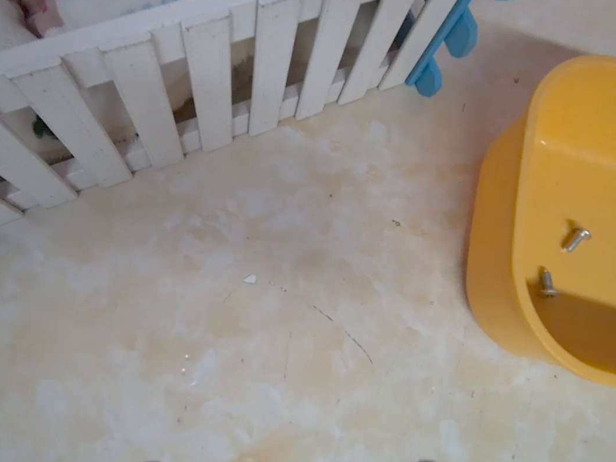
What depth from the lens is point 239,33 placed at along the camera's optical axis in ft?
0.559

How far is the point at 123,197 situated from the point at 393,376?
190mm

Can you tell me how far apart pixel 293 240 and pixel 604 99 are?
0.651 ft

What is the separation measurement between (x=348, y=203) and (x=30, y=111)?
0.172m

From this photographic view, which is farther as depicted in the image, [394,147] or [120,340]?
[394,147]

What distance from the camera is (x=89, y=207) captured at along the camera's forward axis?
22.5 cm

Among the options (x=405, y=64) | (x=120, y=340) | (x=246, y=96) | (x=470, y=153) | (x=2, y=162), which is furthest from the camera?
(x=470, y=153)

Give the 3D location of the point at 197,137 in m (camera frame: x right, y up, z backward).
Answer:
(-0.064, 0.050, -0.229)

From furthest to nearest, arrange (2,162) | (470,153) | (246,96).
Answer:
(470,153), (246,96), (2,162)

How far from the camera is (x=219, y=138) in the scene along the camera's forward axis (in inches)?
9.31

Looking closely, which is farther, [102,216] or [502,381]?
[502,381]

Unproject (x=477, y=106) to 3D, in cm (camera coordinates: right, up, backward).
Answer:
(11.7, 8.0, -29.0)

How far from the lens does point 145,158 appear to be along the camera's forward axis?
0.738 ft

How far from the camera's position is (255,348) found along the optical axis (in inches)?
8.81

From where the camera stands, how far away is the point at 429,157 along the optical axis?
274 mm

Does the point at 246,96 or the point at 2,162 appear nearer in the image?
the point at 2,162

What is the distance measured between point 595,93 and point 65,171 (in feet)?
0.986

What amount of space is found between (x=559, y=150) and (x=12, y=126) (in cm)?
31.9

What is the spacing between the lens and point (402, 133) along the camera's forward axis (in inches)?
10.80

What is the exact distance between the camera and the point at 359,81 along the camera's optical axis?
251 mm

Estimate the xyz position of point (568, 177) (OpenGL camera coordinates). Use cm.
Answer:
(17.6, 3.3, -28.4)

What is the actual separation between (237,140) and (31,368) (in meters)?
0.170

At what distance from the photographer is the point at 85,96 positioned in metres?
0.162
